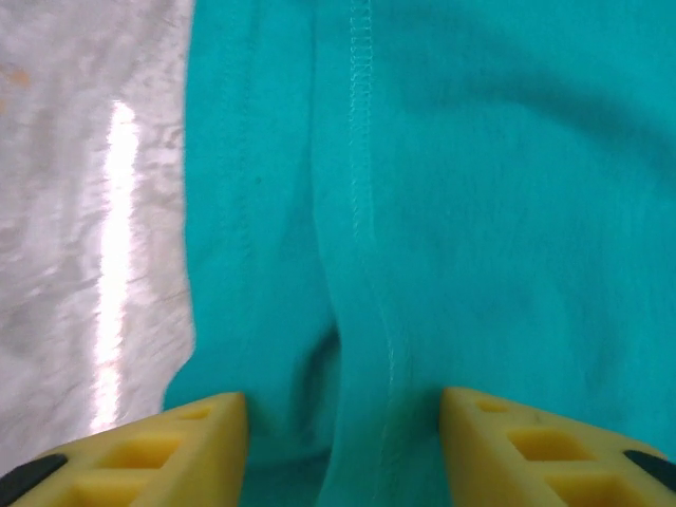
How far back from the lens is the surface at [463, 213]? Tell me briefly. The camera is 4.6 inches from the surface at [463, 213].
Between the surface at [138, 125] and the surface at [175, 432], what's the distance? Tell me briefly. Estimated: 3.3 inches.
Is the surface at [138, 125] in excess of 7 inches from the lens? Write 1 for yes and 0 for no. 0
